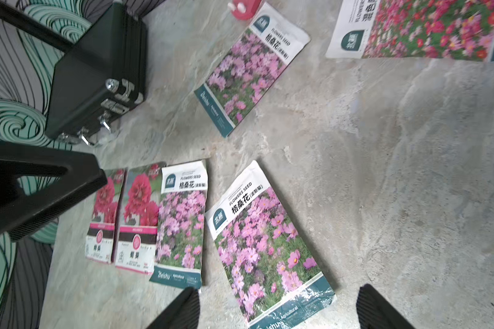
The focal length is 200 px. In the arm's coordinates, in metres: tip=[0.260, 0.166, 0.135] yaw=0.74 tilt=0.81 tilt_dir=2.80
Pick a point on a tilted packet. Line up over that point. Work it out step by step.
Tilted packet: at (273, 246)
Where the gripper would land: (331, 261)
Offset right in the image ≈ -0.065 m
Offset up in the image ≈ 0.012 m
Image right, in the arm's axes = (cos(yaw), sin(yaw)) = (cos(0.74), sin(0.74)) = (0.738, 0.674)
Image up, in the arm's axes = (-sin(yaw), cos(yaw)) = (-0.674, 0.738)
Move = offset right × image right + offset up × image up = -0.065 × (0.738, 0.674) + 0.012 × (-0.674, 0.738) = (-0.056, -0.035) m
New position = tip + move = (0.260, 0.166) + (-0.056, -0.035) = (0.204, 0.131) m
Distance to move = √((-0.056)² + (-0.035)²) = 0.066 m
Lined up already (within 0.02 m)? 0.066 ≥ 0.02, so no
